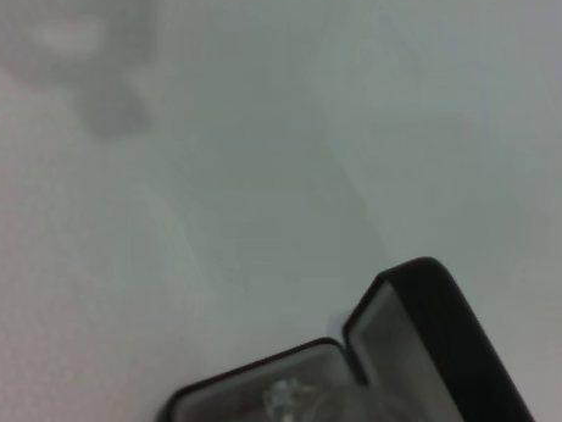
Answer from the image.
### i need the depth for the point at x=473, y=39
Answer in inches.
~14.6 inches

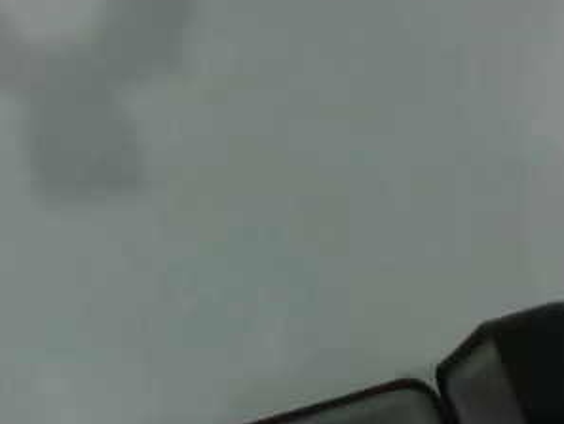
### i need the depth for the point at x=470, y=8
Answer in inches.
~11.5 inches

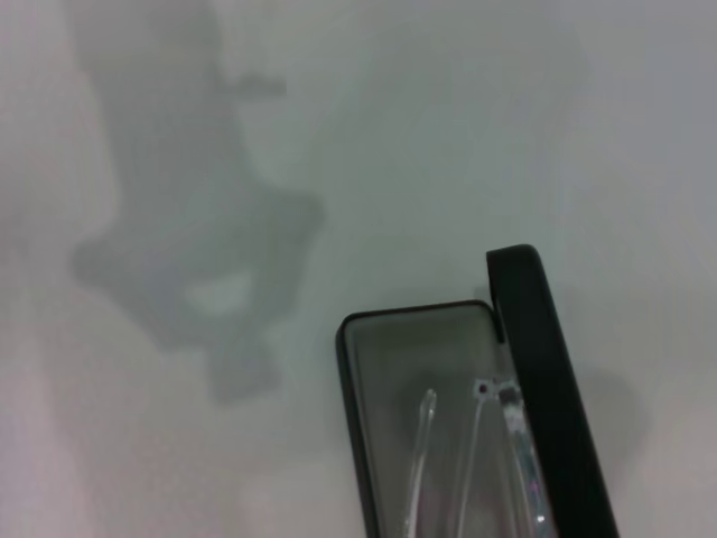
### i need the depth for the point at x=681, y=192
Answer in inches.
~13.5 inches

